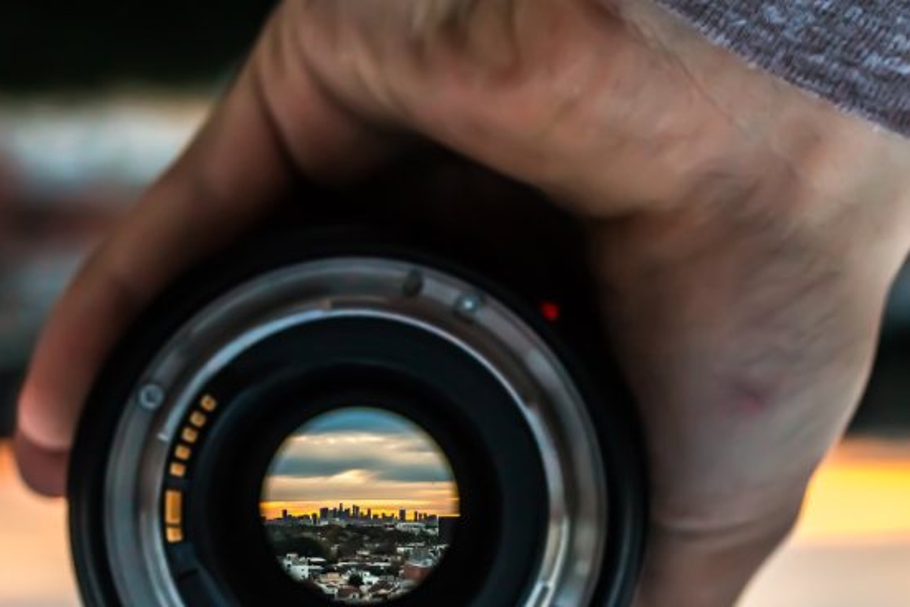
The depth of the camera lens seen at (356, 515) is 38.3cm.
